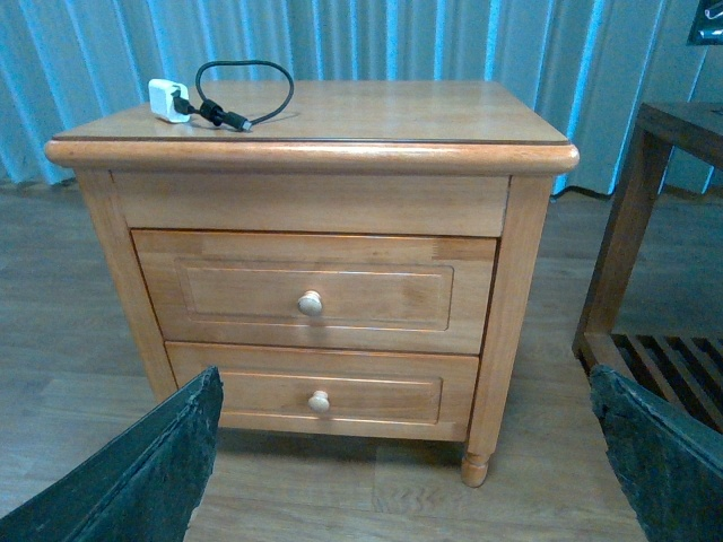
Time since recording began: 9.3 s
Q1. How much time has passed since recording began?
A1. 9.3 s

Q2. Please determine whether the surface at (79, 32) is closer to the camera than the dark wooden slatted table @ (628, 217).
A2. No.

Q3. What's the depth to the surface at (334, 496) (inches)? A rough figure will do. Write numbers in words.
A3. Twenty-five inches.

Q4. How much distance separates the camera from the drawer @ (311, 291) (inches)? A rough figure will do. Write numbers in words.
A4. Nineteen inches.

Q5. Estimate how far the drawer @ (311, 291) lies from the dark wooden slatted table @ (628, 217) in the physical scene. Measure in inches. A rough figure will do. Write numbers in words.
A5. Twenty-two inches.

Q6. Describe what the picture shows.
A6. A light wooden cabinet stands on a grey wood-look floor in front of a blue curtain, with a white plug-like block and a dark cable on top and part of a darker slatted table to the right.

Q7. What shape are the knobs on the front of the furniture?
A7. Round

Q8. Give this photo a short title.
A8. Wooden cabinet with a cable on top

